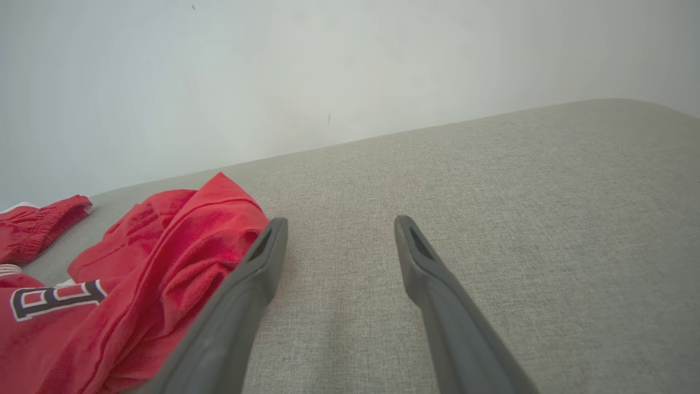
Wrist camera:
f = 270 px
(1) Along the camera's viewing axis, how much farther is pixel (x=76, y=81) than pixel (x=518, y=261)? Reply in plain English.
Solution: The depth gap between pixel (x=518, y=261) and the farther pixel (x=76, y=81) is 37.8 cm.
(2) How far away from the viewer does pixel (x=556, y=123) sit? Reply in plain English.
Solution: The estimated depth of pixel (x=556, y=123) from the camera is 30.6 cm.
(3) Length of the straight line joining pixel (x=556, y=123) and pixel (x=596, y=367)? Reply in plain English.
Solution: The direct distance between pixel (x=556, y=123) and pixel (x=596, y=367) works out to 28.8 cm.
